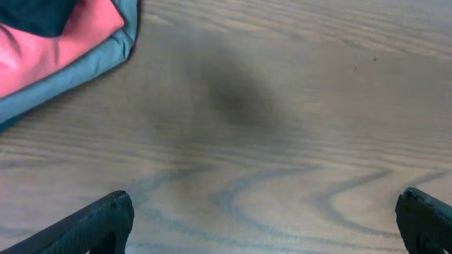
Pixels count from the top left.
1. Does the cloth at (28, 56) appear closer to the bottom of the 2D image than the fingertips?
no
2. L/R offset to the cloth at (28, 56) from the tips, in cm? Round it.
left: 19
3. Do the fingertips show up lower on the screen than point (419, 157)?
yes
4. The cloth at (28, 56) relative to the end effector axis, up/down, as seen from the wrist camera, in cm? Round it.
up: 1
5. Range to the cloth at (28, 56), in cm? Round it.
22
